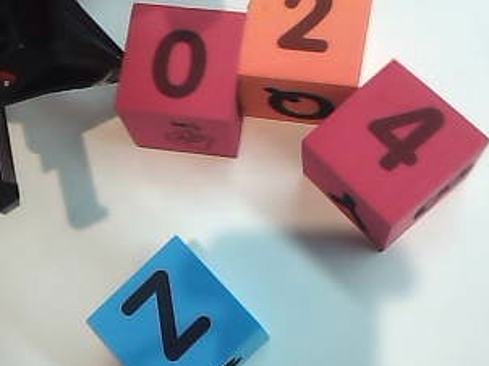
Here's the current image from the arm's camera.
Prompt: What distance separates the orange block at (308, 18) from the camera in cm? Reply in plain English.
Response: I'd estimate 30.6 centimeters.

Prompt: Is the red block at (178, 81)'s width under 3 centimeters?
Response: nope

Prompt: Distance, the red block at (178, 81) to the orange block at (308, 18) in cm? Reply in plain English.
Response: 6.0 centimeters or so.

